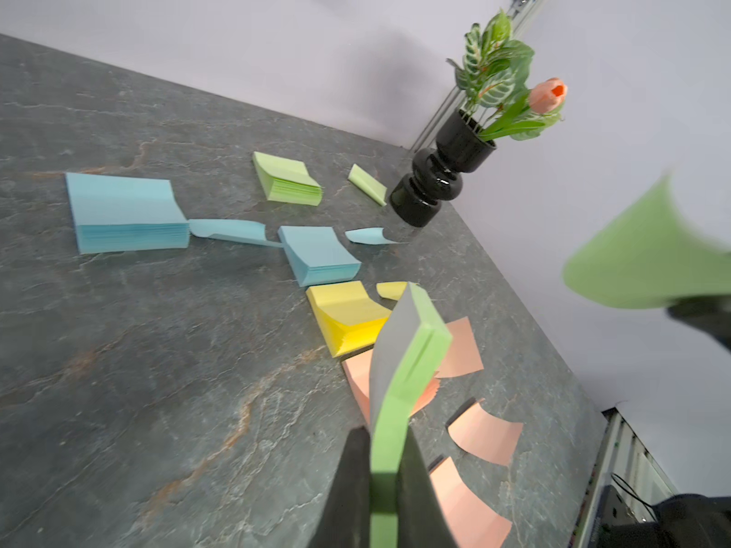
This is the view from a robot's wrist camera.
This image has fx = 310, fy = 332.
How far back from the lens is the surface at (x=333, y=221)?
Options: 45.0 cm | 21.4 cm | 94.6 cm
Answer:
45.0 cm
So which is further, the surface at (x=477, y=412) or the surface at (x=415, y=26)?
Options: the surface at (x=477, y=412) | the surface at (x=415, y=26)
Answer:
the surface at (x=415, y=26)
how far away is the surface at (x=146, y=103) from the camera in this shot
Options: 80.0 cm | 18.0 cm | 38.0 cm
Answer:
38.0 cm
